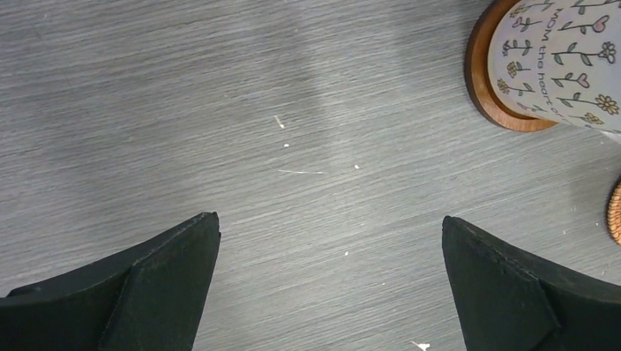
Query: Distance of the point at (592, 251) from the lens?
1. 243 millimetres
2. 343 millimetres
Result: 2
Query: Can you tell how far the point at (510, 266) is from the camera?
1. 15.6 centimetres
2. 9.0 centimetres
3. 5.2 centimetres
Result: 2
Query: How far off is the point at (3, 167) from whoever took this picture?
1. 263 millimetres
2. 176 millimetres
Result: 1
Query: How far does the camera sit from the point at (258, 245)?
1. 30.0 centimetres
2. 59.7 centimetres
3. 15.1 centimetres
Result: 1
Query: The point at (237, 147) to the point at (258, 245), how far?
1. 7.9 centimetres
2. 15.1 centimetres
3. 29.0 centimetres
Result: 1
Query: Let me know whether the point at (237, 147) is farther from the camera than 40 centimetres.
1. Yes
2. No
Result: 2
